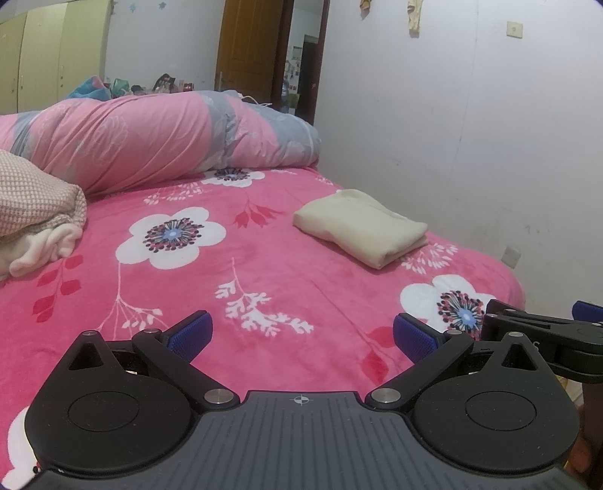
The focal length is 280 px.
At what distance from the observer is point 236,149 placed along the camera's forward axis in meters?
0.916

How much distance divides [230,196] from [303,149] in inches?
17.58

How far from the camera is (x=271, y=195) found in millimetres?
815

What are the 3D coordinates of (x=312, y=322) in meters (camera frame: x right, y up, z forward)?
(0.013, -0.103, 0.387)

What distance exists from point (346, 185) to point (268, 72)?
154.1cm

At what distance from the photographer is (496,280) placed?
505mm

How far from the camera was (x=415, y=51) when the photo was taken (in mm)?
1212

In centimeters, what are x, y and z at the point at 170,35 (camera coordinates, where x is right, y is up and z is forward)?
(-118.3, 190.1, 176.4)

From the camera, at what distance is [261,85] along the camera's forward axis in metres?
2.411

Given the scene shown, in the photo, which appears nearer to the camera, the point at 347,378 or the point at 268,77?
the point at 347,378

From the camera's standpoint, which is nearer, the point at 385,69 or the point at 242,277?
the point at 242,277

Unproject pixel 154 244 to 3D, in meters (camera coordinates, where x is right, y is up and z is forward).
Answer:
(-0.308, 0.009, 0.524)

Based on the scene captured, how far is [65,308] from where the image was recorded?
1.087 feet

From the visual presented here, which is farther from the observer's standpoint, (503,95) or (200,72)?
(200,72)

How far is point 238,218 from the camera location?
66.1 cm

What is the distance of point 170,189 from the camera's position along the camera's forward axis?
76.2 cm

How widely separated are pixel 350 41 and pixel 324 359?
2048 mm

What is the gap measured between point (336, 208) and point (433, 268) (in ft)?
0.838

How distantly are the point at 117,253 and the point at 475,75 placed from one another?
1573mm

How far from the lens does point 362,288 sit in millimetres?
472

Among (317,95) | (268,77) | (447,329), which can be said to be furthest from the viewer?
(268,77)

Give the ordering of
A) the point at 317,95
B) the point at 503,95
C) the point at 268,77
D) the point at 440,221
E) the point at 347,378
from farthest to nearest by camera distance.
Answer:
the point at 268,77
the point at 317,95
the point at 440,221
the point at 503,95
the point at 347,378

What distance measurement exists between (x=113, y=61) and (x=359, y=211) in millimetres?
2498
